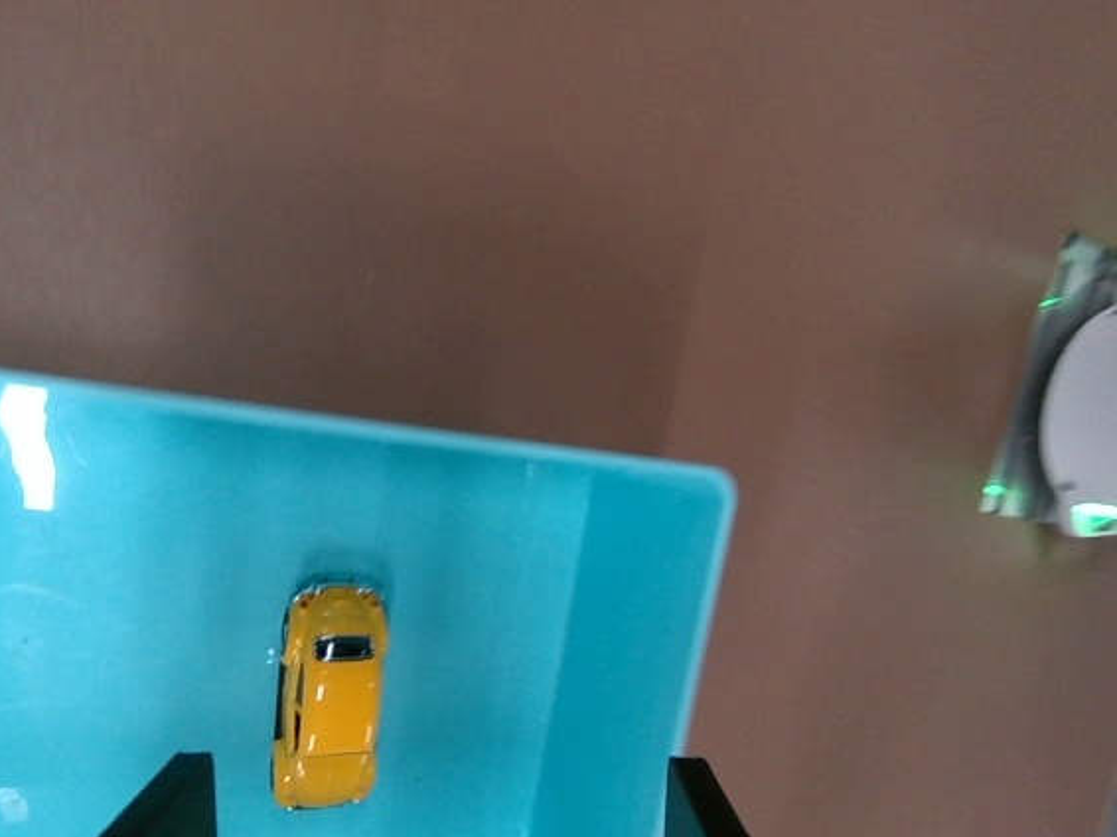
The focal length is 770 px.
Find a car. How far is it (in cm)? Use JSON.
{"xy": [332, 697], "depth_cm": 32.7}
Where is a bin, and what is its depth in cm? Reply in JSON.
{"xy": [644, 593], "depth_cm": 35.2}
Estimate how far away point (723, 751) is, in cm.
47.1
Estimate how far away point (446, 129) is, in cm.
34.5
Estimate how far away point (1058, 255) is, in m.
0.512
